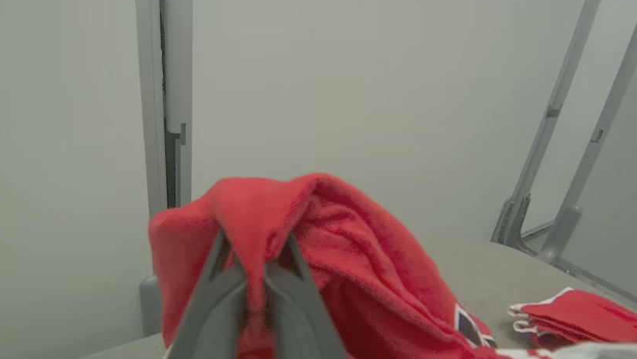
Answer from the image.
Q1. How far is point column 384, row 83 from where the picture was taken?
A1. 29.0 in

Q2. If I'm looking through this camera, how far away is point column 298, row 115?
A2. 25.8 in

Q3. Do you think point column 284, row 111 or point column 518, row 146 is closer to the camera?
A3. point column 284, row 111

Q4. Is point column 500, row 282 out past 10 in from the camera?
A4. yes

Q5. Is point column 390, row 0 further away from the camera than point column 58, row 105?
A5. yes

Q6. Quick check: how far is point column 298, row 115 from point column 518, row 146?
A6. 27.0 in

Q7. Judging from the image, how far is point column 284, row 111 from point column 500, row 282?
A7. 16.7 in

